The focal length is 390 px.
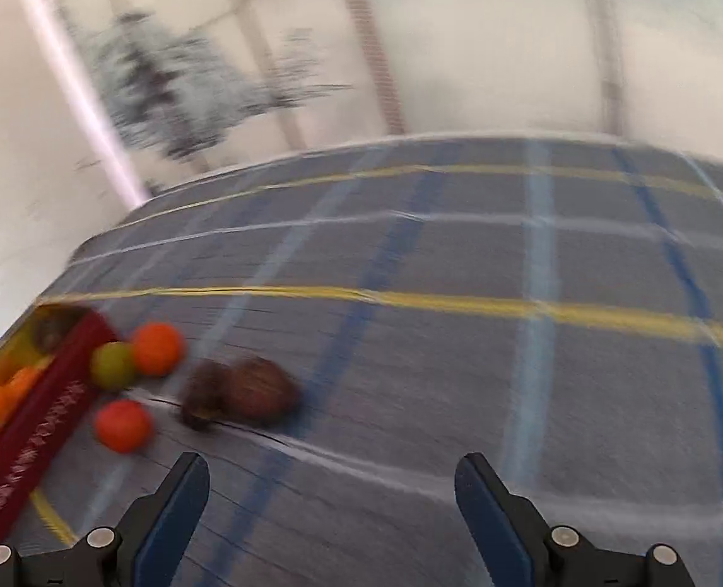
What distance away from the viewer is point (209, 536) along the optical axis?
0.137m

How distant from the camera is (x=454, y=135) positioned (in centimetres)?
49.3

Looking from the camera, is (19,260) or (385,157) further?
(19,260)

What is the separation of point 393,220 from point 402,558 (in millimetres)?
258

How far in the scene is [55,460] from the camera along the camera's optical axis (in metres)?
0.196

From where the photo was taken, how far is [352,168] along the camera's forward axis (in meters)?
0.465

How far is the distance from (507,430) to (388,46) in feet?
2.779

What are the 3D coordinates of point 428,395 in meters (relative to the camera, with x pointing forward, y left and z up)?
(0.175, -0.032, -0.047)

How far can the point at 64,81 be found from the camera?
1283 mm

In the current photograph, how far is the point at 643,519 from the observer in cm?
9.9

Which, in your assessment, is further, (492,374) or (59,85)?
(59,85)

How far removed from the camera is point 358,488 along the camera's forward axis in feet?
0.476

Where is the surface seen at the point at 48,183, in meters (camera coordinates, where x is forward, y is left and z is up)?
(1.328, 1.416, 0.590)

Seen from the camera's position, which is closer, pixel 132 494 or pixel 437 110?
pixel 132 494

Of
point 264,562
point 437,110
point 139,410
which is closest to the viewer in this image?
point 264,562

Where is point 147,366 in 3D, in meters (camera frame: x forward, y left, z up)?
(0.227, 0.141, -0.045)

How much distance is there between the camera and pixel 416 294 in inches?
9.38

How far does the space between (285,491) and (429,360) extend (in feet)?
0.310

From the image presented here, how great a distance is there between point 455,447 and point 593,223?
213mm

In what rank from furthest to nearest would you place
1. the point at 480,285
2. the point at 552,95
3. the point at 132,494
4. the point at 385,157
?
the point at 552,95
the point at 385,157
the point at 480,285
the point at 132,494

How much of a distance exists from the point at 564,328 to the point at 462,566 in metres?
0.131

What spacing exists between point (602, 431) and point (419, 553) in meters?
0.092

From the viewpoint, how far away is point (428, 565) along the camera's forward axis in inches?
4.43
